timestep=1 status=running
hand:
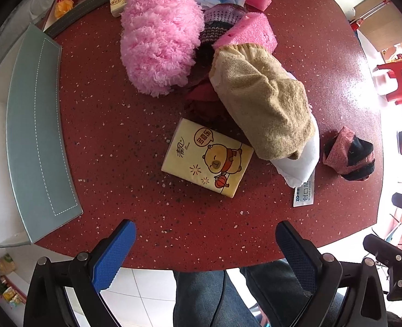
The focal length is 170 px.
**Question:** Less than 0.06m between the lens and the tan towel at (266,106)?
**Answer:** no

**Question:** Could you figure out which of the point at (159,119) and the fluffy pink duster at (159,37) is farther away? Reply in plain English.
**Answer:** My answer is the point at (159,119).

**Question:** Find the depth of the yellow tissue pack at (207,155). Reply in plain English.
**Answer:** It's about 0.155m away.

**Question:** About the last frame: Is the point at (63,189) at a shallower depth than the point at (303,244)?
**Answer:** no

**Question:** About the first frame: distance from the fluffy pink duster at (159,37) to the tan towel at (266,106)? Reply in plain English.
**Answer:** Around 0.103m.

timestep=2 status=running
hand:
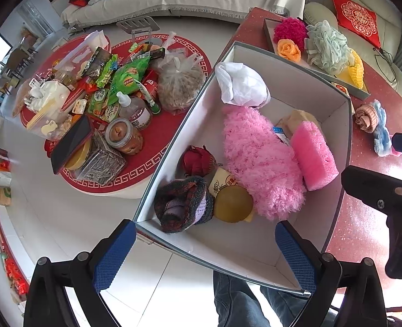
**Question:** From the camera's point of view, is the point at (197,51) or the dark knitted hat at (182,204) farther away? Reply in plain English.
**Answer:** the point at (197,51)

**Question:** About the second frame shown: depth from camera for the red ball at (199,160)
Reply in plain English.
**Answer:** Close to 0.211m.

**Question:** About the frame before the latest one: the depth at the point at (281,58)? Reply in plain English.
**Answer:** It's 0.187m away.

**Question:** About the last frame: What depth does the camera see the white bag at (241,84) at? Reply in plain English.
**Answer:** I'd estimate 0.185m.

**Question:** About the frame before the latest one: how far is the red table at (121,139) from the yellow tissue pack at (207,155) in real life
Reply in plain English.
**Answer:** Around 0.100m, point to point.

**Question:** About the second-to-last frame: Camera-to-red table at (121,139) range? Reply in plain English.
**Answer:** About 0.174m from the camera.

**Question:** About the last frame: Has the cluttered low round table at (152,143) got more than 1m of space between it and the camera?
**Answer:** no

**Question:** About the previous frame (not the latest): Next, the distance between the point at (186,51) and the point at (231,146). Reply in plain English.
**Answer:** About 0.098m, straight-line.

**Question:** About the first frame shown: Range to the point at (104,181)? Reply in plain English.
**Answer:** The point at (104,181) sits about 0.175m away.

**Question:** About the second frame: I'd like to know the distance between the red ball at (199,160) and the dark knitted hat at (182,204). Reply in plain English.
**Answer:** Just about 0.065m.

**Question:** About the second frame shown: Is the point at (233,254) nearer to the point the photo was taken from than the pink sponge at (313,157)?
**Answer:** no

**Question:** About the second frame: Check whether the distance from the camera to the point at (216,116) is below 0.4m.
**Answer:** yes

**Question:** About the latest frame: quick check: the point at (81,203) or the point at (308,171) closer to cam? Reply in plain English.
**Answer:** The closer one is the point at (308,171).

